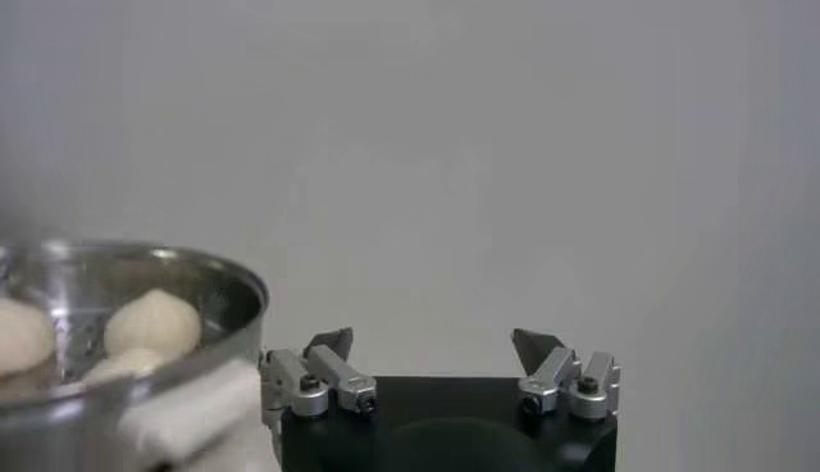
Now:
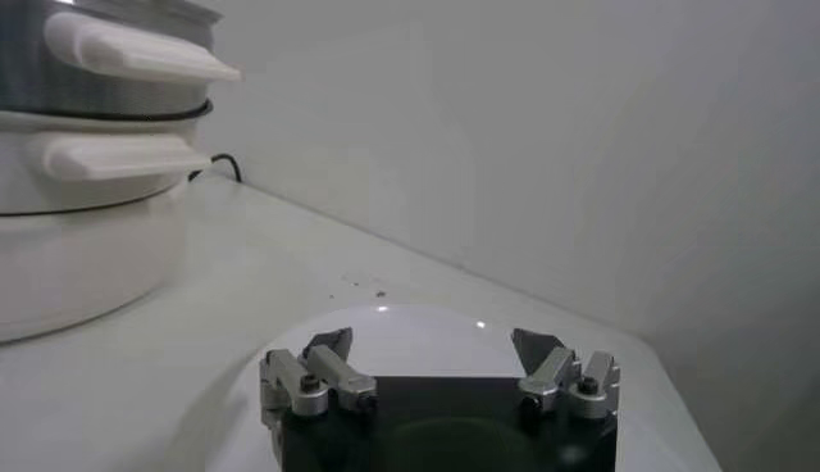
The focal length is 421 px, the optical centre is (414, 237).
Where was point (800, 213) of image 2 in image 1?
out of view
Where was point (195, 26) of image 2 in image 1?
[244, 349]
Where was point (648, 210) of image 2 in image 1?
[739, 406]
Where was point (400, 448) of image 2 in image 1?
on the gripper
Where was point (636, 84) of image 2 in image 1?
[691, 273]
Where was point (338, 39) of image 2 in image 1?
[382, 245]
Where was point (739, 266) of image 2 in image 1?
out of view
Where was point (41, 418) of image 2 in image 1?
out of view
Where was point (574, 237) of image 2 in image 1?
[655, 434]
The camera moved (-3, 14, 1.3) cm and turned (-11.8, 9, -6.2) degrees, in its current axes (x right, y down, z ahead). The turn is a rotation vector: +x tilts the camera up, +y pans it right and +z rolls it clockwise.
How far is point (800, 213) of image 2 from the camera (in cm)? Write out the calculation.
In image 1: out of view, so can't triangulate
Depth by eye: about 45.0 cm
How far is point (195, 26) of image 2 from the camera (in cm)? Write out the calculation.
In image 1: (244, 349)
Lens distortion: small
With the camera's turn undone = (244, 349) rotated by (11.8, -9, 6.2) degrees = (160, 242)
Disparity in y = 242 - 26 = 216 px
Pixels from centre = 242 - 237 = 5 px
Depth = (focal length * move down - pixels from centre * move ahead) / disparity = (421 * 14 - 5 * 1.3) / 216 = (5894 - 6.5) / 216 = 5887.5 / 216 = 27.3 cm
